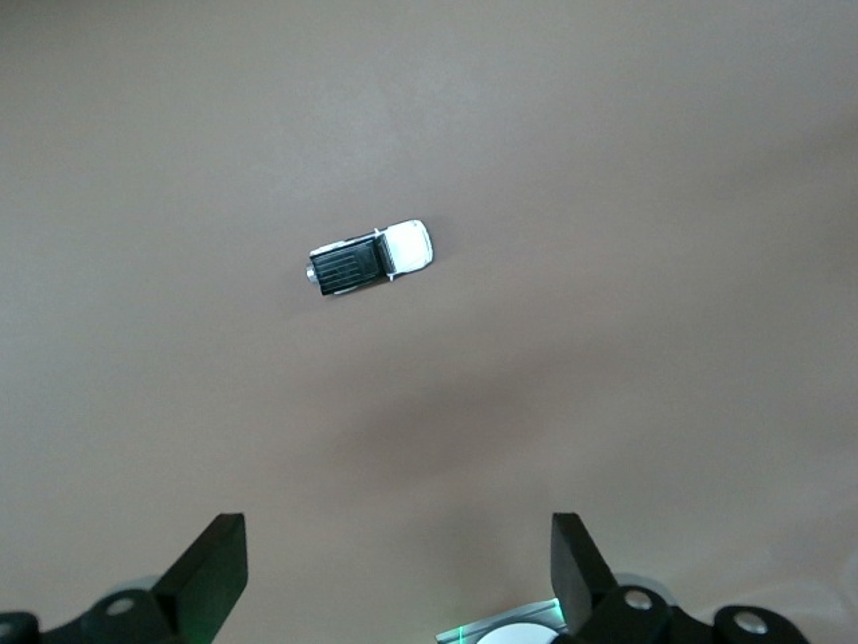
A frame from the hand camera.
[INFO] the car physical width (m): 0.049
[INFO] the car real-world length (m): 0.134
[INFO] the car depth value (m): 0.538
